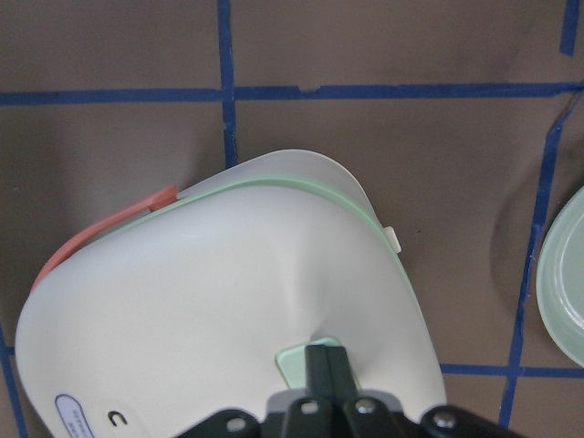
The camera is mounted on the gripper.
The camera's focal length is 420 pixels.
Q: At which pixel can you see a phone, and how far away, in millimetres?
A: I can't tell, because I don't see any phone.
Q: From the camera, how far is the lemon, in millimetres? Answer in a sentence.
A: I can't see the lemon here.
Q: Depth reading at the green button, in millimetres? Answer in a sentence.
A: The camera is separated from the green button by 173 millimeters.
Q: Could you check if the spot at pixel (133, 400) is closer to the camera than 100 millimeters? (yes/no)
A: no
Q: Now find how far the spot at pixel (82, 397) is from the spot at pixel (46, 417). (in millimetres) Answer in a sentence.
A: Taking depth into account, the spot at pixel (46, 417) and the spot at pixel (82, 397) are 28 millimeters apart.
